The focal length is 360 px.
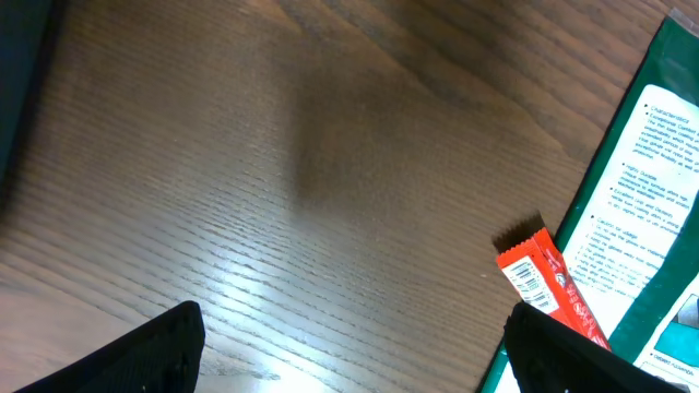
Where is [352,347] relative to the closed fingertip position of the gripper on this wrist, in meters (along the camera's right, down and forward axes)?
(0.001, 0.054, 0.111)

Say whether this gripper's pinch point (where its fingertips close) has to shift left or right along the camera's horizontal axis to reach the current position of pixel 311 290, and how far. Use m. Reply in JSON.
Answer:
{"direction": "left", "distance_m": 0.022}

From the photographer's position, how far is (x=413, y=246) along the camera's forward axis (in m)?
0.202

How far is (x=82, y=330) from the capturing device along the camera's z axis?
0.196 metres

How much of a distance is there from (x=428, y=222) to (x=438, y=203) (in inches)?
0.47

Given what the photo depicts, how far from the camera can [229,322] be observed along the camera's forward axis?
0.657 ft

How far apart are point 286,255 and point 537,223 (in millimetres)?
145

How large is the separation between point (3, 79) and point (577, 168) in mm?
293

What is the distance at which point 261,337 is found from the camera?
202 mm

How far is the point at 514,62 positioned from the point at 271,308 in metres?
0.193

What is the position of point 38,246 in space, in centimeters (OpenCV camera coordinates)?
(-16.9, 2.7, 18.9)

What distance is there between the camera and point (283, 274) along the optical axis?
0.199 m

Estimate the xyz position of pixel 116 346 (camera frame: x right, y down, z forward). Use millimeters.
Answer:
(-46, 29, 69)

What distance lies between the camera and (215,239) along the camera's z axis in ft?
0.639

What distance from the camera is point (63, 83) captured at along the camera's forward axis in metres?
0.182

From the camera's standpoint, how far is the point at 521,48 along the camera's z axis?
0.636 ft

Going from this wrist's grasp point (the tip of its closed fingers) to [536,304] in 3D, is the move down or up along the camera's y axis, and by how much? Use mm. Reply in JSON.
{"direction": "down", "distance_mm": 25}

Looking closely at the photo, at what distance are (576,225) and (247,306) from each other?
0.190m

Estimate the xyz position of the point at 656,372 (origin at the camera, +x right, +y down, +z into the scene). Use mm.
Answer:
(178, 102, 205)

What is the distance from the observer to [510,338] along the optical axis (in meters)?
0.093

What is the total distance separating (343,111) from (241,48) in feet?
0.205

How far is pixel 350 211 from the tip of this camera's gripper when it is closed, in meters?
0.105
